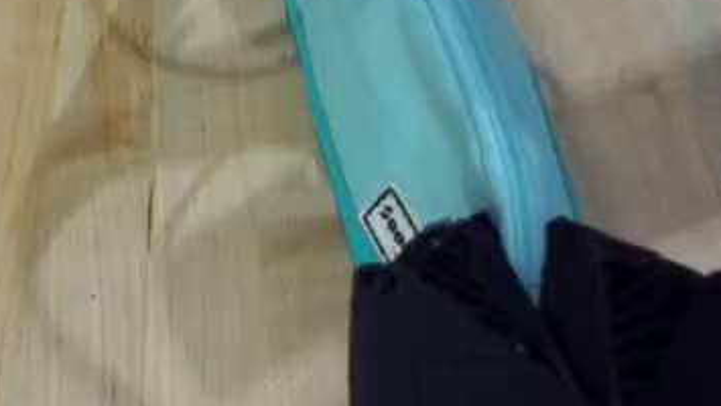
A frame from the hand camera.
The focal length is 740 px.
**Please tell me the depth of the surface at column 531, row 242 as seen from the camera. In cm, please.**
It's roughly 17.1 cm from the lens.

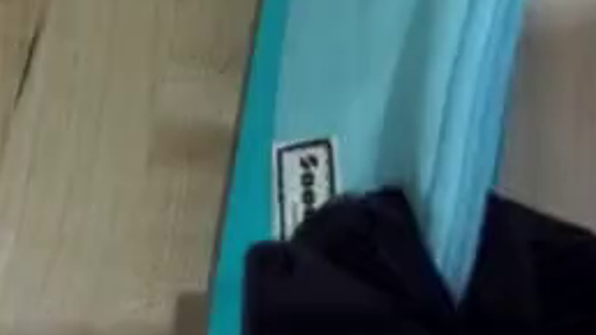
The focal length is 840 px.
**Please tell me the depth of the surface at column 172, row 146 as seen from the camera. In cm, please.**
It's roughly 27.2 cm from the lens.

